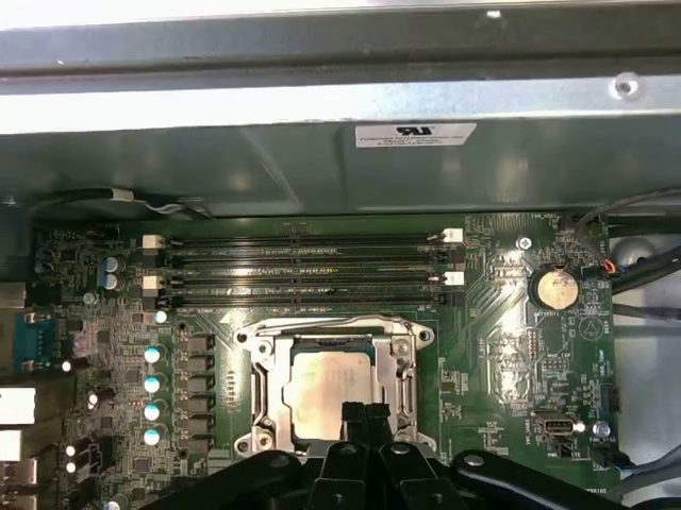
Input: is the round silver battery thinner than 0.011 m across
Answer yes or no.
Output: No
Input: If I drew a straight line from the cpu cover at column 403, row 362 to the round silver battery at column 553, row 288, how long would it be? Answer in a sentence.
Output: As the crow flies, the cpu cover to the round silver battery is 0.083 m.
